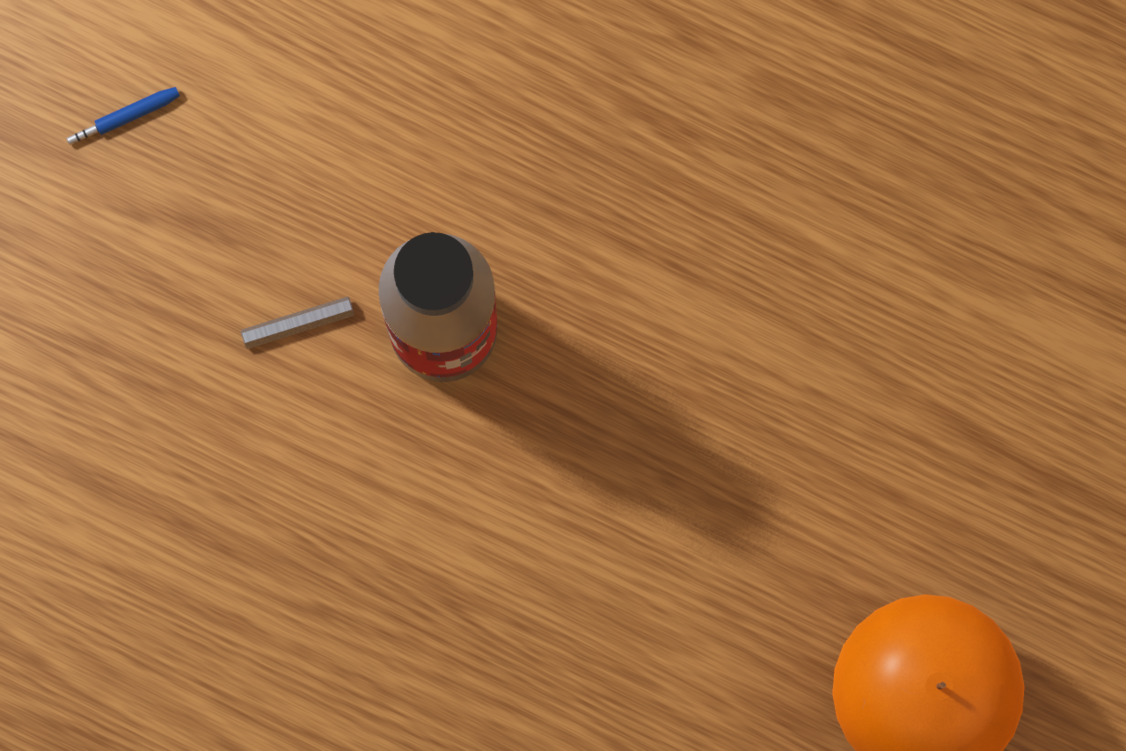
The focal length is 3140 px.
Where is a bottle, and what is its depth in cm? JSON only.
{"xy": [439, 306], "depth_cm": 118.6}
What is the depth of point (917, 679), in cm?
123.7
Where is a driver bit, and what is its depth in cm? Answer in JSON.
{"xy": [297, 323], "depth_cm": 131.8}
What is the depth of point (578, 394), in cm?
132.3
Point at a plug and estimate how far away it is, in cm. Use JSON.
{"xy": [127, 114], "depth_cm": 133.1}
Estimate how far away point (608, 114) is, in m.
1.340
